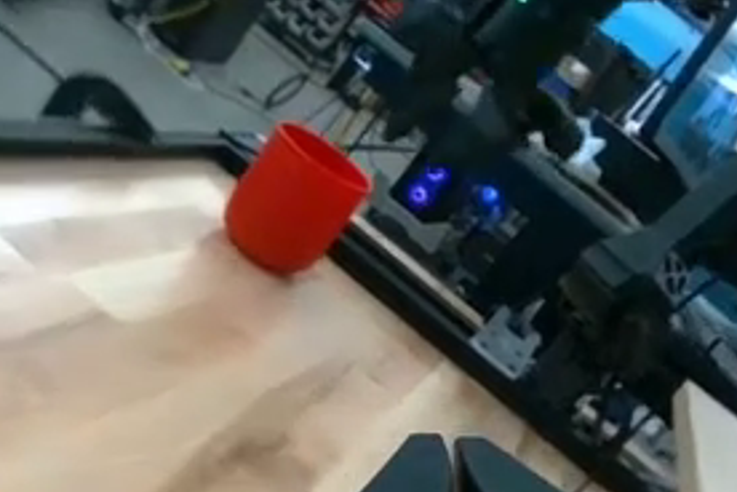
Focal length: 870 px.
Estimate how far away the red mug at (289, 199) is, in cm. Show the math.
True size ≈ 8.2 cm
Endpoints: (248, 171), (340, 235)
Size in pixels = √((340 - 248)² + (235 - 171)²) = 112 px
Distance = focal length × true size / size in pixels = 870 × 8.2 / 112 = 63.7 cm
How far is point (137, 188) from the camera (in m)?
0.620
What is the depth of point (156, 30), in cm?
369.9
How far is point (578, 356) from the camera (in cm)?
72.7
